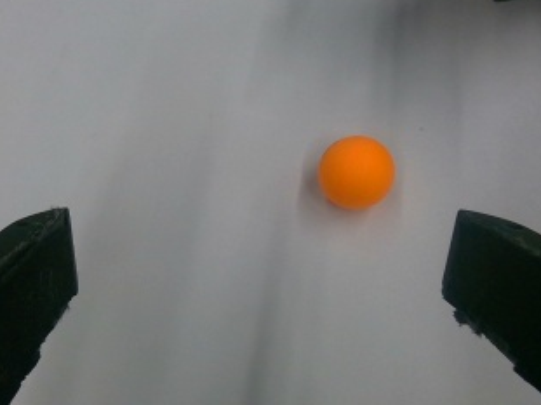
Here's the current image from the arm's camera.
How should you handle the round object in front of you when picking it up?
Close your fingers gently and evenly around its middle so it doesn't roll away or get crushed.
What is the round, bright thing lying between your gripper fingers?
An orange ball
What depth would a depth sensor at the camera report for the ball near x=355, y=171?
I'd say 19.2 cm.
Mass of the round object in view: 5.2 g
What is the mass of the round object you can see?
Its mass is 5.2 g.
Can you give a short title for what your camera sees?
Lone Orange Ball on White
